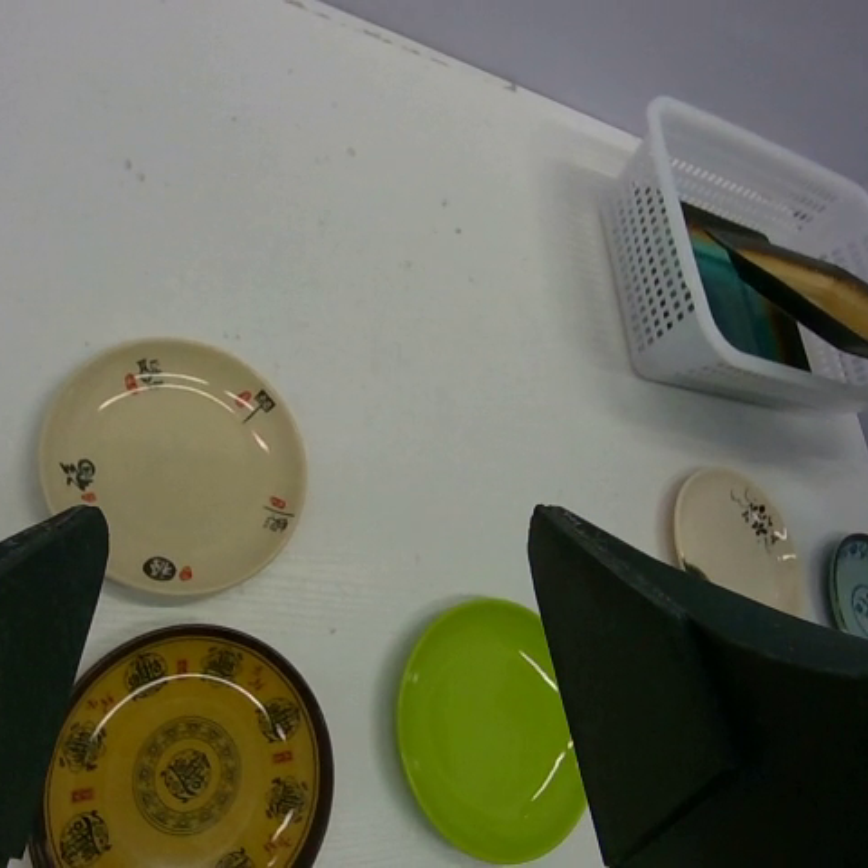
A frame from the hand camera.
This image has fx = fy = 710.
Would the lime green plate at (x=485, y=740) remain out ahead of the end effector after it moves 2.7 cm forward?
Yes.
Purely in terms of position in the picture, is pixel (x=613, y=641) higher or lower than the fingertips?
Pixel (x=613, y=641) is lower in the picture.
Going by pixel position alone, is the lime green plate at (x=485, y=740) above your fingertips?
No.
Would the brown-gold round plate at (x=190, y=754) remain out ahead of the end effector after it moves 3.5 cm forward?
No.
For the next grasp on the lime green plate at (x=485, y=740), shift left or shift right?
Hmm, right.
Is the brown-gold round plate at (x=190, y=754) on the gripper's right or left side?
Left, as far as I can tell.
